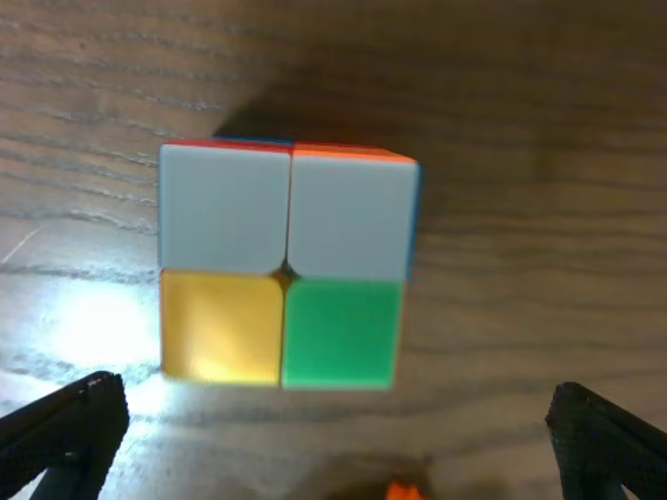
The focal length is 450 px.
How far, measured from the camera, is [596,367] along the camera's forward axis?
0.16m

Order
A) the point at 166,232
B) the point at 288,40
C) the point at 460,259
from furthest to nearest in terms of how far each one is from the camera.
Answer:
1. the point at 460,259
2. the point at 288,40
3. the point at 166,232

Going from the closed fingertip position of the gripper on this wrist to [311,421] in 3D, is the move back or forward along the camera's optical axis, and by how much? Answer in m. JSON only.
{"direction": "forward", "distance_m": 0.063}

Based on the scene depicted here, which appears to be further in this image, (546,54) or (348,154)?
(546,54)

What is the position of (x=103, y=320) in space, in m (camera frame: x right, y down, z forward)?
(-0.073, 0.022, 0.143)

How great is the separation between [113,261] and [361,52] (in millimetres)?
97

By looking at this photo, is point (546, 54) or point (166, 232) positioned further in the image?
point (546, 54)

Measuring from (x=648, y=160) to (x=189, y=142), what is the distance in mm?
139

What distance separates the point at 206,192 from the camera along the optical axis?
87 millimetres

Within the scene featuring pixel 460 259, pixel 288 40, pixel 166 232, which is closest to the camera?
pixel 166 232

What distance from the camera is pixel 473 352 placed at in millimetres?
155

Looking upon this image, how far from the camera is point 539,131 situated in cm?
13.7

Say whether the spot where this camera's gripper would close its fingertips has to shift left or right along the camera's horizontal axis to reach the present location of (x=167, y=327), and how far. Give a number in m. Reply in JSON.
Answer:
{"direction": "left", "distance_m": 0.034}

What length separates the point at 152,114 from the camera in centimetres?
12.8

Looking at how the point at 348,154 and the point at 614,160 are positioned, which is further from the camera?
the point at 614,160

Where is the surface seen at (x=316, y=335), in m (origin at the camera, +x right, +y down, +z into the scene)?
(-0.004, 0.018, 0.096)

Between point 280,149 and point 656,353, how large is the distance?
15.5 cm

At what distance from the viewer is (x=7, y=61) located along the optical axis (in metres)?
0.12

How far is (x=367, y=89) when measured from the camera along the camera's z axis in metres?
0.13

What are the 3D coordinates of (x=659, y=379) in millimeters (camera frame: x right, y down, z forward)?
(119, 48, 164)

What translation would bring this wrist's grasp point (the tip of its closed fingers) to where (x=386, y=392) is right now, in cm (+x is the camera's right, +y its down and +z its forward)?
(1.9, 1.5, 6.2)

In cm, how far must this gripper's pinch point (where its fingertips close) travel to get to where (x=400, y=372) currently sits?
6.5

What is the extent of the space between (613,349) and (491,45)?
0.11 metres

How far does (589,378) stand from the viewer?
161 millimetres

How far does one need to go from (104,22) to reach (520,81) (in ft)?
0.39

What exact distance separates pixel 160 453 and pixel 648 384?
177mm

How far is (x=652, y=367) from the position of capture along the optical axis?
16.2cm
